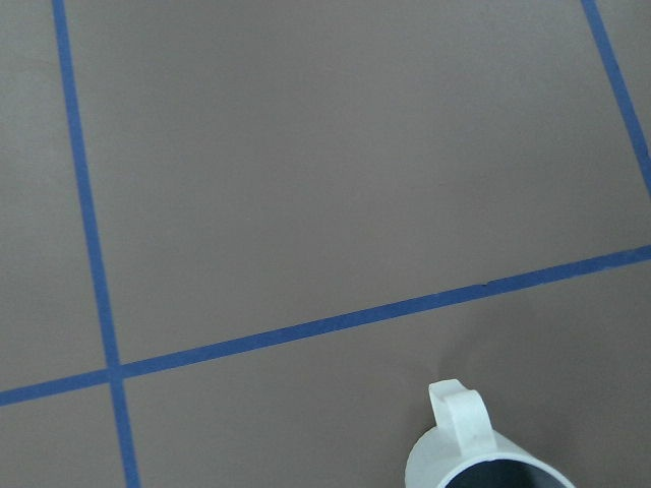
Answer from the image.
Query: What is the depth value of the spot at <191, 339>?
Result: 33.6cm
Query: How far from the camera would you say the spot at <633, 88> is?
Result: 34.2cm
Query: How far away does the spot at <572, 148> sit from the point where this was shot?
Result: 33.8cm
Query: How far is the spot at <526, 359> from me, looking through this camera?
Result: 31.9cm
Query: Tell me if the spot at <581, 451> is nearer to the camera than 20cm.
Result: no
Query: Estimate how far from the lens the spot at <309, 305> is.
Result: 33.4cm
Query: Depth of the spot at <557, 419> from the viewer?
Result: 31.2cm
